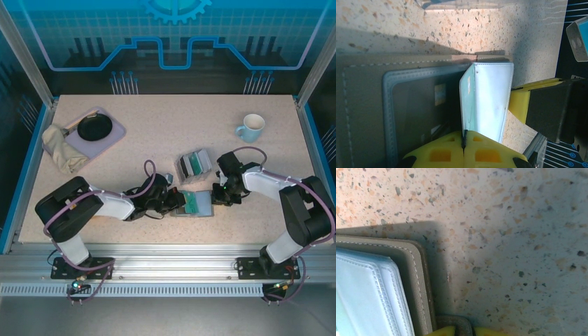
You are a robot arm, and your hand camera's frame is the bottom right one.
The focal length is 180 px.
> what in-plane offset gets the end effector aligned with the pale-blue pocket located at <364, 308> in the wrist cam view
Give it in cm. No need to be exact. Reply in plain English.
Correction is 5 cm to the left and 1 cm up.
